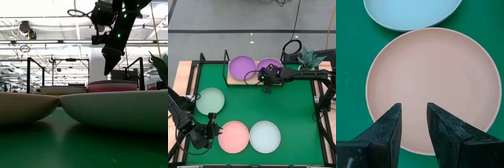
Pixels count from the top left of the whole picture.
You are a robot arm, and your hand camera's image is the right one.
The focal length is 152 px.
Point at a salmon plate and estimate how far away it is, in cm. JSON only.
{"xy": [434, 88], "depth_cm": 24.7}
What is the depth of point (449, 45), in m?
0.255
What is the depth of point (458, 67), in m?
0.250
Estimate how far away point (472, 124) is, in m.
0.217
